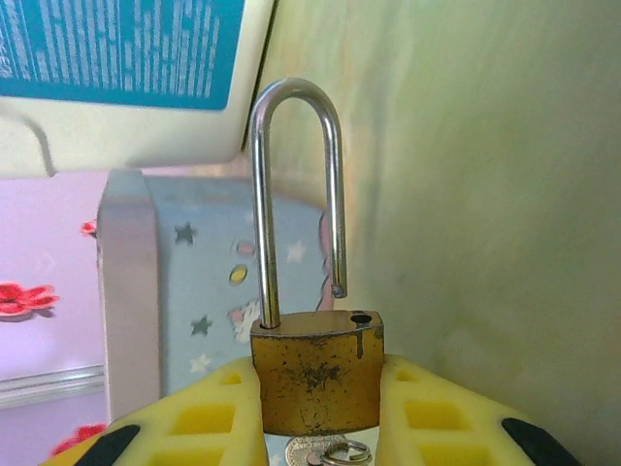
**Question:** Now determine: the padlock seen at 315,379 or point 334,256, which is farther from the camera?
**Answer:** Point 334,256.

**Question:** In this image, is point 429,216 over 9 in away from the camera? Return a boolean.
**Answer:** False

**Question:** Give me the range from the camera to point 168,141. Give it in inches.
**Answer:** 8.2 in.

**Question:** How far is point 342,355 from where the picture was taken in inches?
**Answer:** 3.1 in.

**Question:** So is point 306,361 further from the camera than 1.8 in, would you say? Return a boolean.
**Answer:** True

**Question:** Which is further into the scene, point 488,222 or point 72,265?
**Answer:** Point 72,265.

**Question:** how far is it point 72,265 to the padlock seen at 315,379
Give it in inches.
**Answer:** 23.2 in.

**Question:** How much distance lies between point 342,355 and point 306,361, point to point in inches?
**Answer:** 0.3 in.

